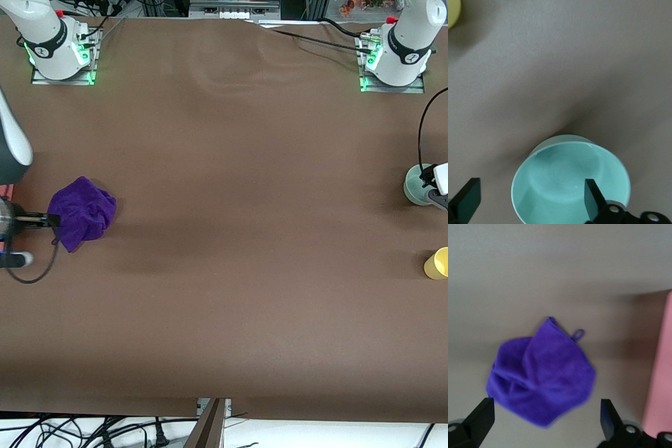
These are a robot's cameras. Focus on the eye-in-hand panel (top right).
How far is the bowl @ (570, 182) from the end of the gripper fingers in cm?

Approximately 7.5cm

